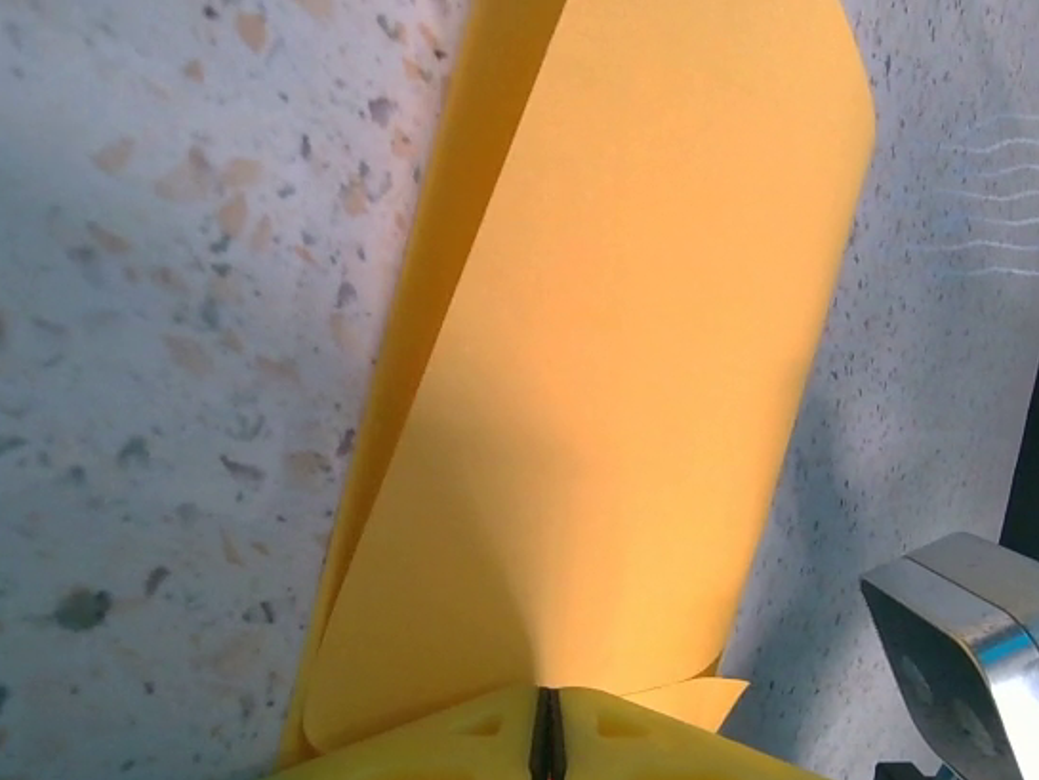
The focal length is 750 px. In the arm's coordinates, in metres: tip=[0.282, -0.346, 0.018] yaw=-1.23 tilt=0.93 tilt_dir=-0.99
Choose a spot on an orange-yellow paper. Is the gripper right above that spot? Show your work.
Orange-yellow paper: at (570, 506)
Where the gripper would land: (504, 699)
Gap right in the image ~ 0.008 m
Gap up in the image ~ 0.026 m
Image right, in the arm's axes = (cos(yaw), sin(yaw)) = (cos(-1.23), sin(-1.23)) = (0.334, -0.942)
Image up, in the arm's axes = (-sin(yaw), cos(yaw)) = (0.942, 0.334)
Move = gap right * image right + gap up * image up = 0.008 * (0.334, -0.942) + 0.026 * (0.942, 0.334) = (0.027, 0.001) m
Goal = tip + move = (0.282, -0.346) + (0.027, 0.001) = (0.309, -0.345) m
Distance to move = sqrt(0.027**2 + 0.001**2) = 0.027 m
Lined up (within 0.02 m)? 0.027 >= 0.02, so no
